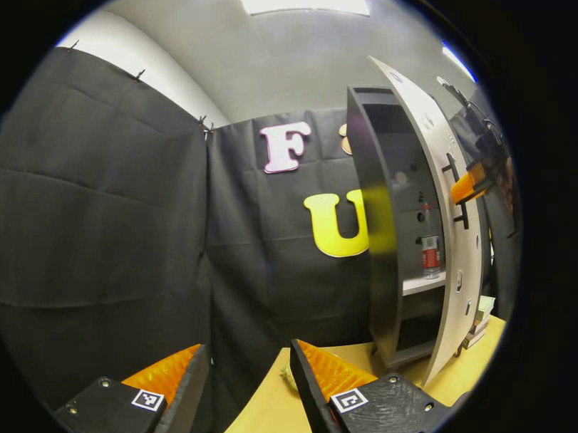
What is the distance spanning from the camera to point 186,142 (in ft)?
4.924

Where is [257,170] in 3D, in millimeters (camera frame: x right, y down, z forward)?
(-190, -333, 1403)

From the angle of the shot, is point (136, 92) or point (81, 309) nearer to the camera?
point (81, 309)

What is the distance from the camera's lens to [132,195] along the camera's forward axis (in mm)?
991

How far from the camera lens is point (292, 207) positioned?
52.85 inches

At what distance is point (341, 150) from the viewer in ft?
4.431

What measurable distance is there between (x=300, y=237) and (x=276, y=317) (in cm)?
57.2

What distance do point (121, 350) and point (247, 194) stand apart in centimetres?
128.6

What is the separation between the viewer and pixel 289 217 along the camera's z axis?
4.382ft

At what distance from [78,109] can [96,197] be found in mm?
557

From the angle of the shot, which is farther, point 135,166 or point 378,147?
point 135,166

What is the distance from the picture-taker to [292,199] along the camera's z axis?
1.352m

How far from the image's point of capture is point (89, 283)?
663mm

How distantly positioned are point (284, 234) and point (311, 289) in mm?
398

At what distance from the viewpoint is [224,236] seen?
56.37 inches

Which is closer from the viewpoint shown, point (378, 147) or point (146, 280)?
point (378, 147)

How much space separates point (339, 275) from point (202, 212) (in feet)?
3.453

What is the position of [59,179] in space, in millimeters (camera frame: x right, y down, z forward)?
(-951, -221, 573)

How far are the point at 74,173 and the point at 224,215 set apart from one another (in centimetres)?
97.9

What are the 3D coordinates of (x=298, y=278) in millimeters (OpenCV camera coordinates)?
(62, 404, 1260)

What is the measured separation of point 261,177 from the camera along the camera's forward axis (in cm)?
140.8
